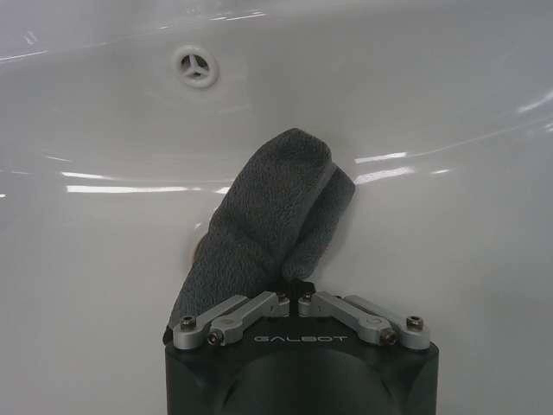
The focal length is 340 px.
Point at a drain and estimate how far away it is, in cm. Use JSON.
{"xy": [194, 62], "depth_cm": 20.1}
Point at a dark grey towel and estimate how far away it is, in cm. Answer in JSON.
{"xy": [273, 224], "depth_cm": 19.0}
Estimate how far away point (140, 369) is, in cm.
23.5
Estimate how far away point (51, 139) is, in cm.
25.0
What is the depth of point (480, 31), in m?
0.170
